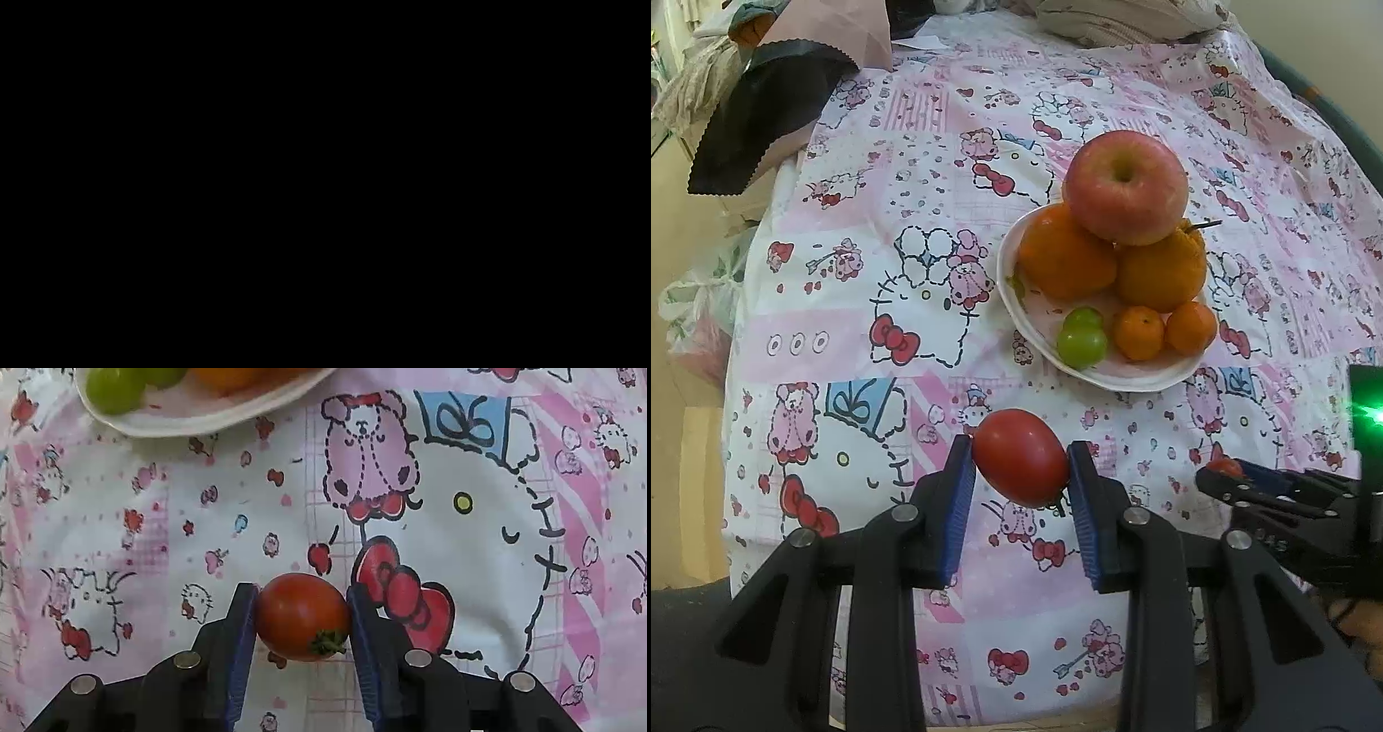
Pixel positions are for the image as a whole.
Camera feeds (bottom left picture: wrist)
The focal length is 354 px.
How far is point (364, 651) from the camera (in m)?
0.087
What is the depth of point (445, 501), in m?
0.146
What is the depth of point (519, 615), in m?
0.125
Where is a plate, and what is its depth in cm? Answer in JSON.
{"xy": [226, 414], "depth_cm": 14.9}
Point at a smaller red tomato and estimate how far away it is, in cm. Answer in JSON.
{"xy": [302, 617], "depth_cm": 10.7}
